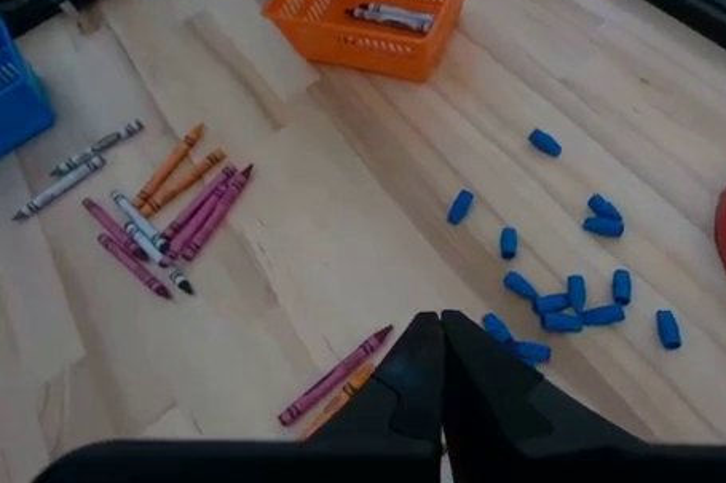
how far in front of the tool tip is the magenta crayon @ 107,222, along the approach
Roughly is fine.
307 mm

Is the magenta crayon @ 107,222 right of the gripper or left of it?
left

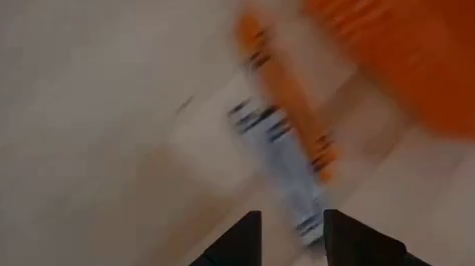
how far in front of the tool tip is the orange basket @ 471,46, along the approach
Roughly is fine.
125 mm

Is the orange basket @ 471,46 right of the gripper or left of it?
right

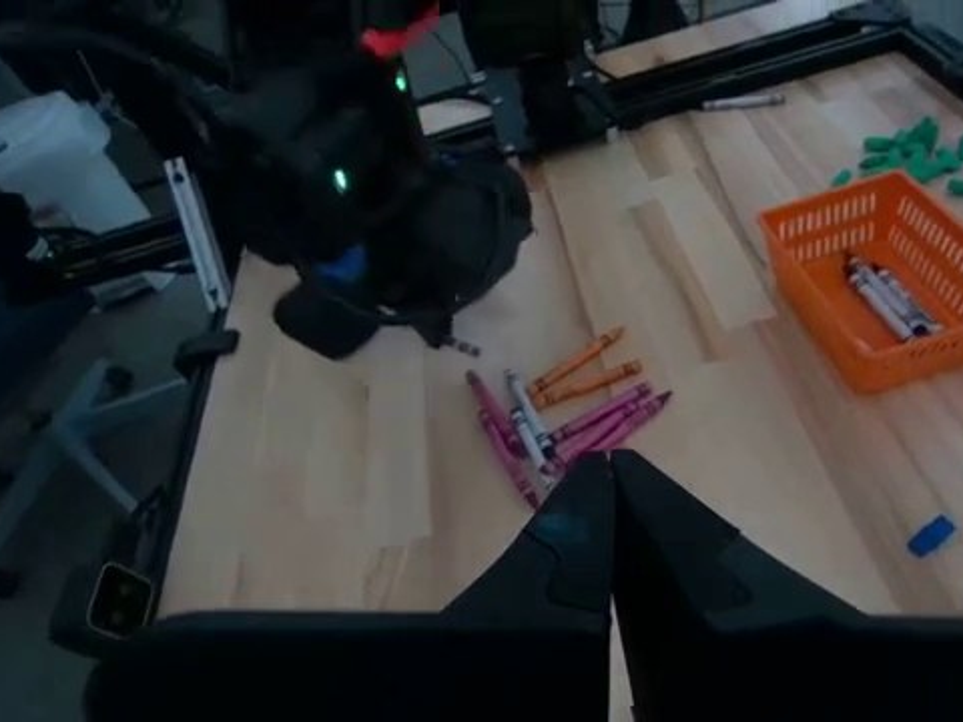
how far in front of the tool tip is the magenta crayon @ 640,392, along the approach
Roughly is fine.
325 mm

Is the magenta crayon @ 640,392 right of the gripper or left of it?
right

